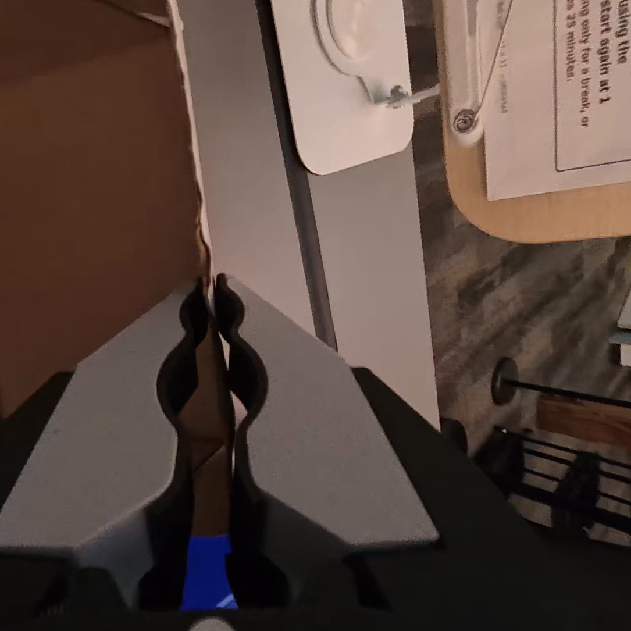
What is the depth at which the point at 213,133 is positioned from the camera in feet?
1.042

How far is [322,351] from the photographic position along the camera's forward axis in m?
0.104

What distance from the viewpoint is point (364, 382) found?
0.316 ft

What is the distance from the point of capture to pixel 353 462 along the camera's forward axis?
3.09 inches

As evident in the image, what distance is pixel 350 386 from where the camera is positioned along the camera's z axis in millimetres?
95

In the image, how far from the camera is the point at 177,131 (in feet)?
0.441

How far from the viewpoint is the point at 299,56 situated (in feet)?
1.204

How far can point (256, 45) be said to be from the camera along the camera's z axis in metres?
0.338
